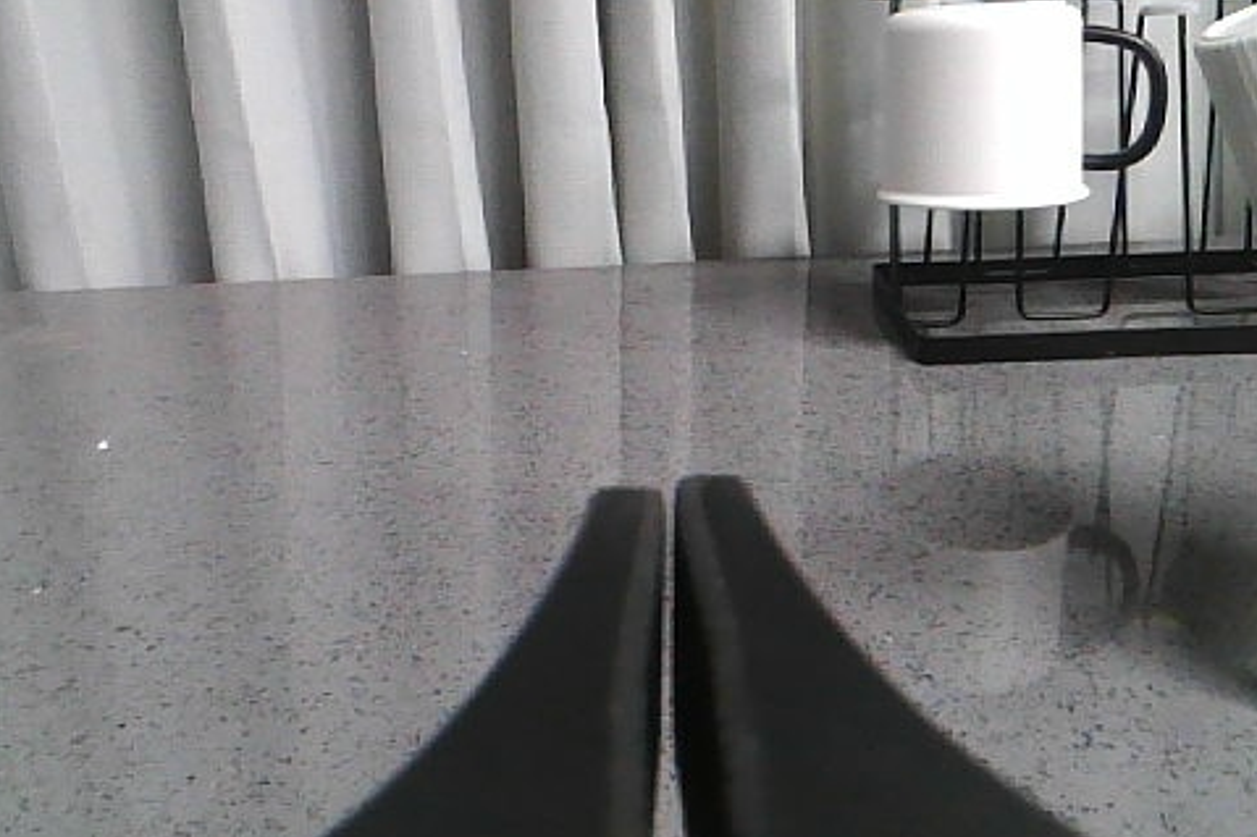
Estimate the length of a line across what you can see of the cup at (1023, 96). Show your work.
True size: about 8.7 cm
Opposite edges: (1023, 1), (1023, 205)
Size in pixels = 205 - 1 = 204 px
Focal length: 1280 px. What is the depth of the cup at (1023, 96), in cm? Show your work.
Depth = focal length * true size / size in pixels = 1280 * 8.7 / 204 = 54.6 cm
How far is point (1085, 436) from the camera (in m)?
0.507
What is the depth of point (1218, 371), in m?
0.571
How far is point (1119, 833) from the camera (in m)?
0.290
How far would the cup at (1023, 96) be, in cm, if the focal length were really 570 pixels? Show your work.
Depth = focal length * true size / size in pixels = 570 * 8.7 / 204 = 24.3 cm
